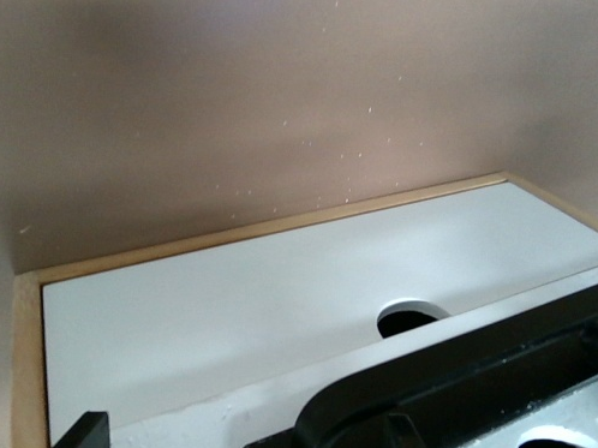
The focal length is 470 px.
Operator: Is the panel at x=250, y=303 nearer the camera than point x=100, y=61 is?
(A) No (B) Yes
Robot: A
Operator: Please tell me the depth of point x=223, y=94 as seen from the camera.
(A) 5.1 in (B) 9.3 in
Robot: B
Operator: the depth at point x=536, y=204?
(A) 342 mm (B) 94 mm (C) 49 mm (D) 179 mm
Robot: A
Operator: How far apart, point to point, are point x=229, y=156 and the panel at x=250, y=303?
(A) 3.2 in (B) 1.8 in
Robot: A
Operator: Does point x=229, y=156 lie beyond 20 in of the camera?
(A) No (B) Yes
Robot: A
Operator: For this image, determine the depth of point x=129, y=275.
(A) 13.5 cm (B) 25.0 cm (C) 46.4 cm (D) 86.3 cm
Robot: B
